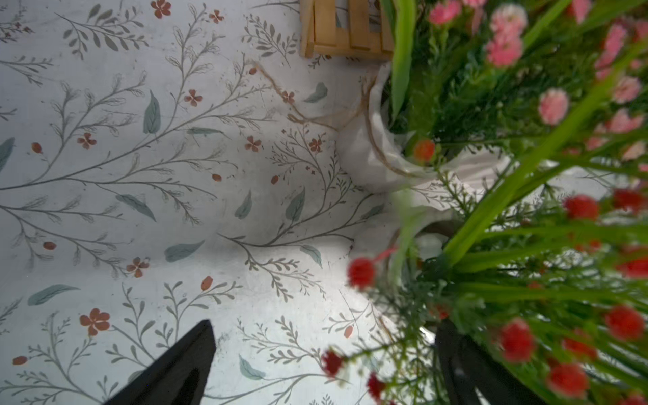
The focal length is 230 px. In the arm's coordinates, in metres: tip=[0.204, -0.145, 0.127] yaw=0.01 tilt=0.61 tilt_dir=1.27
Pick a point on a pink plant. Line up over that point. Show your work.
Pink plant: pixel (554, 99)
Where the gripper would land: (297, 274)
Offset right in the picture ≈ 0.068 m
Offset up in the picture ≈ 0.079 m
Picture right, in the arm's axes = (cos(yaw), sin(yaw)) = (cos(0.01), sin(0.01)) = (1.000, 0.010)
Picture up, in the arm's axes = (-sin(yaw), cos(yaw)) = (-0.010, 1.000)
Move = offset right * picture right + offset up * picture up = 0.068 * (1.000, 0.010) + 0.079 * (-0.010, 1.000) = (0.067, 0.080) m
Goal = tip + move = (0.204, -0.145) + (0.067, 0.080) = (0.271, -0.065) m
Distance to move = sqrt(0.067^2 + 0.080^2) = 0.104 m
Lined up to begin with (within 0.02 m)? 0.104 >= 0.02, so no
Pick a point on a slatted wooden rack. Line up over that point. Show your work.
Slatted wooden rack: pixel (325, 38)
Where the gripper would land: (297, 274)
Offset right in the picture ≈ 0.019 m
Offset up in the picture ≈ 0.199 m
Picture right, in the arm's axes = (cos(yaw), sin(yaw)) = (cos(0.01), sin(0.01)) = (1.000, 0.010)
Picture up, in the arm's axes = (-sin(yaw), cos(yaw)) = (-0.010, 1.000)
Move = offset right * picture right + offset up * picture up = 0.019 * (1.000, 0.010) + 0.199 * (-0.010, 1.000) = (0.017, 0.199) m
Goal = tip + move = (0.204, -0.145) + (0.017, 0.199) = (0.221, 0.054) m
Distance to move = sqrt(0.017^2 + 0.199^2) = 0.200 m
Lined up to begin with (within 0.02 m)? 0.200 >= 0.02, so no
